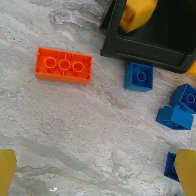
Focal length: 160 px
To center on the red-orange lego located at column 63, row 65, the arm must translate left.
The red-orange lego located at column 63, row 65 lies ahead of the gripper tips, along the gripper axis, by 12.1 cm.
